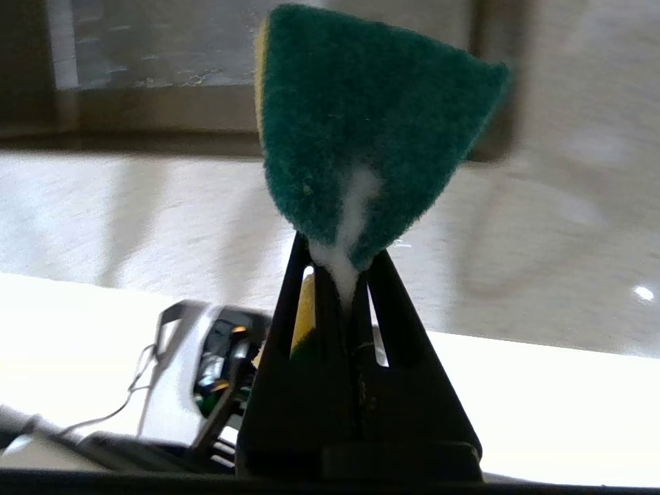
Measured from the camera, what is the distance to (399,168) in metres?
0.096

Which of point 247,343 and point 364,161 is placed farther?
point 247,343

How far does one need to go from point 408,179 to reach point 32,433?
0.505 metres

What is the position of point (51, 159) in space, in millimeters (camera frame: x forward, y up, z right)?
(305, 64, -203)

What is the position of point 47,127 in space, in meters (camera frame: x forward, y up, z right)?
(0.502, 0.144, -0.338)

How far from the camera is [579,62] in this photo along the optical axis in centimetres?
23.2

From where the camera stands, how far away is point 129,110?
50.6 cm

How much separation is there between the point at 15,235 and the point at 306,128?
0.338 m

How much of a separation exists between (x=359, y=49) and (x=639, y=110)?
20.5 centimetres

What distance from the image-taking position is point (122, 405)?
4.720 ft

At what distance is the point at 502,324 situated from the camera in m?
0.271

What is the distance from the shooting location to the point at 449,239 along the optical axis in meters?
0.266

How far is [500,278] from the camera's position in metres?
0.265

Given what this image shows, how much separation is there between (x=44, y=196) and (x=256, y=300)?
0.591 feet

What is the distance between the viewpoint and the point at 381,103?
0.096 meters

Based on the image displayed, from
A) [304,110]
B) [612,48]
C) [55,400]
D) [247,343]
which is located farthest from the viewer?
[55,400]

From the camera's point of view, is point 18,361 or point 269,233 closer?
point 269,233
